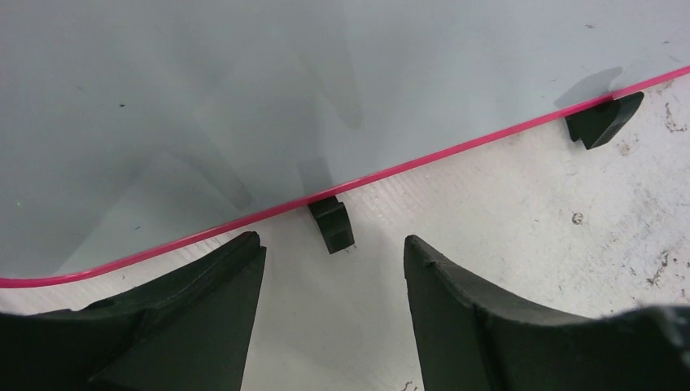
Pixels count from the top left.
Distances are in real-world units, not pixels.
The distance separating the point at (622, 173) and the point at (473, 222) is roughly 91 millimetres.
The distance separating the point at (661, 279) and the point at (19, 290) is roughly 334 millimetres.
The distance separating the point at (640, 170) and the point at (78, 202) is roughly 259 millimetres.
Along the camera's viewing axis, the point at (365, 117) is 107 millimetres out.
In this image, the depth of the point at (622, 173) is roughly 192 millimetres.
